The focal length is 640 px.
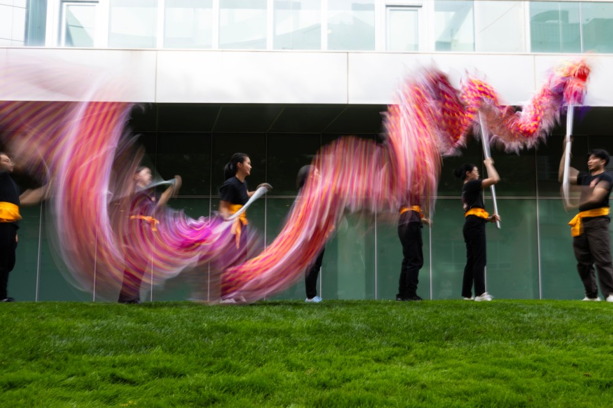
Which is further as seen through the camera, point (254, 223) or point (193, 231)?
point (254, 223)

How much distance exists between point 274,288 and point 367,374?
2884 millimetres

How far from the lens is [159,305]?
829 centimetres

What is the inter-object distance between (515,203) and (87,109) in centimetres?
1117

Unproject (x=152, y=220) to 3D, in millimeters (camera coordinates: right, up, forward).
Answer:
(-2002, -212, 8284)

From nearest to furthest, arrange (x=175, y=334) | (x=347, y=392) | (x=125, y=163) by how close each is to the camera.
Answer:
1. (x=347, y=392)
2. (x=175, y=334)
3. (x=125, y=163)

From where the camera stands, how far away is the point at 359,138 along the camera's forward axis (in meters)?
15.1

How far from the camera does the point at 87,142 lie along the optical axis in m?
7.48

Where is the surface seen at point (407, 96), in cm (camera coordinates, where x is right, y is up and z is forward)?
(117, 124, 745)

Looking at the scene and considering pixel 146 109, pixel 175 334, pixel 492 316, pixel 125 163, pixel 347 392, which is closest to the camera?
pixel 347 392

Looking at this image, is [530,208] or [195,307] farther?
[530,208]

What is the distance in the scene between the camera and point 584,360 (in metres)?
5.43

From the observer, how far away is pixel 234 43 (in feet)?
44.3

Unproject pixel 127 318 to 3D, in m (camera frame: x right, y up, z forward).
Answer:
(-1.92, -1.23, 6.81)

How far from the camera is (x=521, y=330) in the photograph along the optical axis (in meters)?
6.55

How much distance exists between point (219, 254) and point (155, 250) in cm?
92

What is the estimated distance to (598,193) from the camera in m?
9.76

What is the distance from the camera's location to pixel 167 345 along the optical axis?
5633mm

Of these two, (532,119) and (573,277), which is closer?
(532,119)

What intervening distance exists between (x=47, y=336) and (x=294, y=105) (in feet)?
27.5

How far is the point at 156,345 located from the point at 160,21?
9583mm

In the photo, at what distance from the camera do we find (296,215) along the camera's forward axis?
7.87m

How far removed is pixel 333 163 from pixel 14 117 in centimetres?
868
